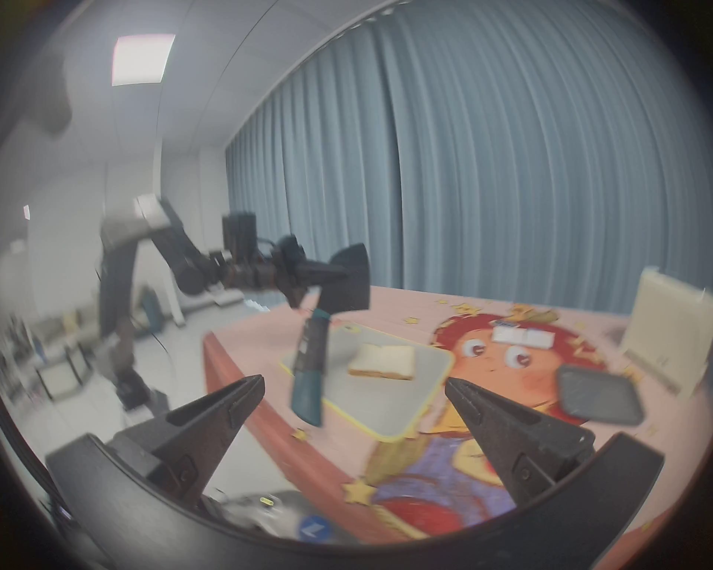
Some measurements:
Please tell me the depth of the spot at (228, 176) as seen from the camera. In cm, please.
258.4 cm.
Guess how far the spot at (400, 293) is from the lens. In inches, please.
It's roughly 26.0 in from the lens.
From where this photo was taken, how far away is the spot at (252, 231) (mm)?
It's about 272 mm away.
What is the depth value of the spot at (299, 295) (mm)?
Maybe 294 mm.
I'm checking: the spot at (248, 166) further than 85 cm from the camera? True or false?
true
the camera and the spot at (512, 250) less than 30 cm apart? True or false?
false
